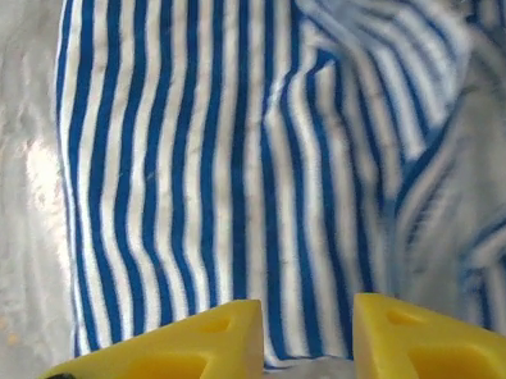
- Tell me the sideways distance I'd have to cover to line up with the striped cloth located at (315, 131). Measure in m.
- right: 0.003 m
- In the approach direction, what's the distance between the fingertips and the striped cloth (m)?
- about 0.072 m
